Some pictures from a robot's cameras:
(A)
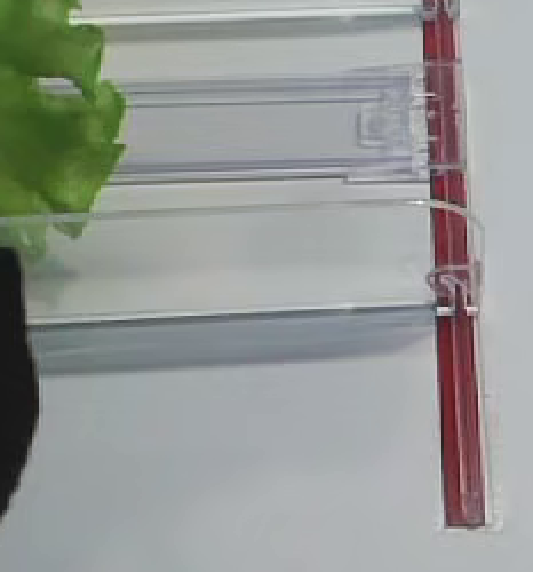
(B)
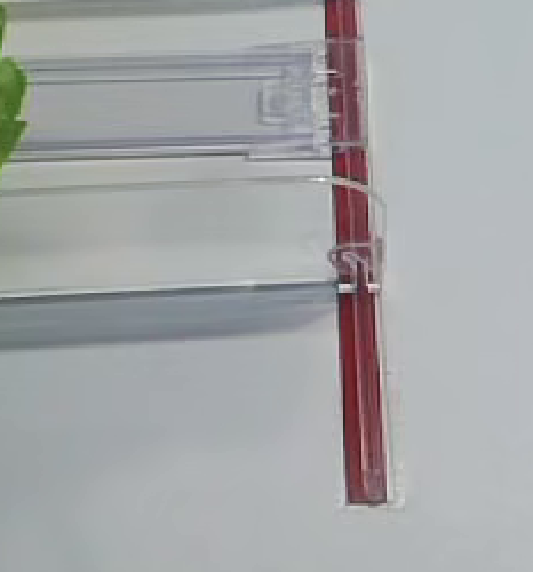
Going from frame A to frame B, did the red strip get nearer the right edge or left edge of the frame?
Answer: Left edge.
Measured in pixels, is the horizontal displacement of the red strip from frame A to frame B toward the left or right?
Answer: Left.
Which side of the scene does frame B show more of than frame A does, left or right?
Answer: Right.
